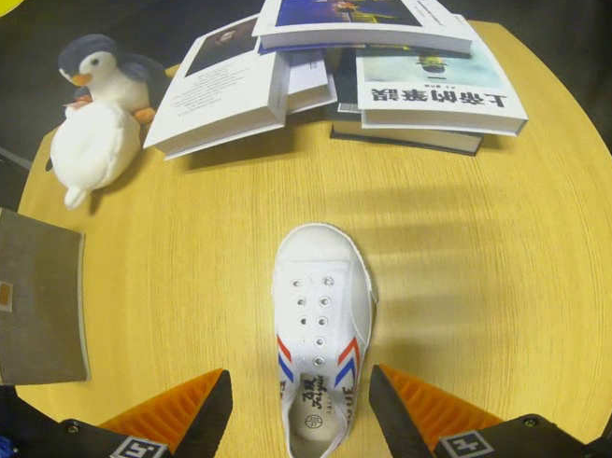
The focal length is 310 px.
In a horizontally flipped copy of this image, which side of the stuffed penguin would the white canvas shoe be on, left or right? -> Left.
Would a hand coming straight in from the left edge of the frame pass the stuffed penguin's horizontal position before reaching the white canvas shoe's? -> Yes.
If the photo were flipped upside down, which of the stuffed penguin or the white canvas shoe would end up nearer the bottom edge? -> The stuffed penguin.
